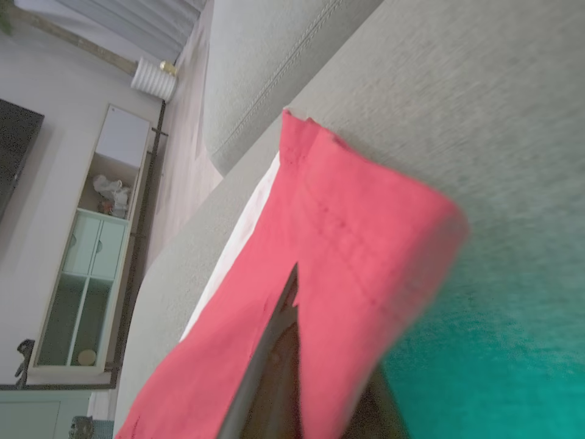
**How much distance separates the camera from the surface at (518,315)? A rough figure will do.**
7 cm

**How much distance separates the camera from the cabinet at pixel (87,255)? A rough figure will do.**
199 cm

**How much distance separates the camera from the surface at (379,152)? A rough figure will do.**
14 cm

**How much distance separates the camera from the surface at (20,188)? A rough figure will do.**
220 cm

**How much distance separates the camera from the surface at (478,67)? A rough figure will do.**
11 cm

